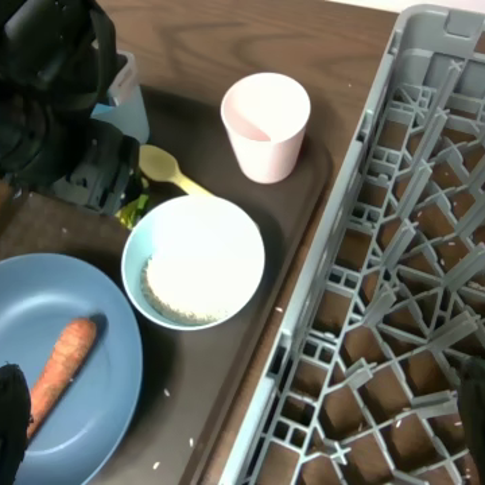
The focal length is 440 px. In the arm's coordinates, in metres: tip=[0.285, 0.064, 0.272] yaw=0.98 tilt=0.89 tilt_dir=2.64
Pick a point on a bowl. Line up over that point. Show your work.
Bowl: pixel (198, 237)
Spot straight below the gripper: (273, 438)
Error right in the picture ≈ -0.064 m
Error up in the picture ≈ 0.170 m
Picture right, in the arm's axes = (cos(yaw), sin(yaw)) = (cos(0.98), sin(0.98)) = (0.557, 0.830)
Picture up, in the arm's axes = (-sin(yaw), cos(yaw)) = (-0.830, 0.557)
Move = error right × picture right + error up × picture up = -0.064 × (0.557, 0.830) + 0.170 × (-0.830, 0.557) = (-0.177, 0.042) m
Target = tip + move = (0.285, 0.064) + (-0.177, 0.042) = (0.108, 0.106) m
Length of the move = √((-0.177)² + 0.042²) = 0.182 m
Lined up before the move (within 0.02 m)? 0.182 ≥ 0.02, so no
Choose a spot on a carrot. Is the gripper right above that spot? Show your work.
Carrot: pixel (74, 342)
Spot straight below the gripper: (273, 438)
Error right in the picture ≈ -0.163 m
Error up in the picture ≈ 0.072 m
Picture right, in the arm's axes = (cos(yaw), sin(yaw)) = (cos(0.98), sin(0.98)) = (0.557, 0.830)
Picture up, in the arm's axes = (-sin(yaw), cos(yaw)) = (-0.830, 0.557)
Move = error right × picture right + error up × picture up = -0.163 × (0.557, 0.830) + 0.072 × (-0.830, 0.557) = (-0.151, -0.095) m
Target = tip + move = (0.285, 0.064) + (-0.151, -0.095) = (0.134, -0.031) m
Length of the move = √((-0.151)² + (-0.095)²) = 0.178 m
Lined up (within 0.02 m)? 0.178 ≥ 0.02, so no
